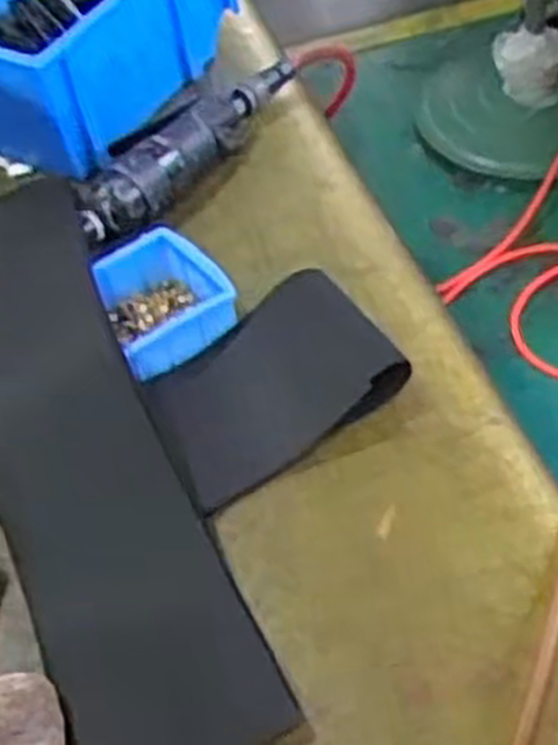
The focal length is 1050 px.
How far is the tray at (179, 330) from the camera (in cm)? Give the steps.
Endpoints: (136, 238), (198, 356)
Physical size ~ 9.1 cm
Size in the image = sqrt((198 - 136)**2 + (356 - 238)**2) = 133 px
Depth = focal length * physical size / size in the image = 1050 * 9.1 / 133 = 71.8 cm
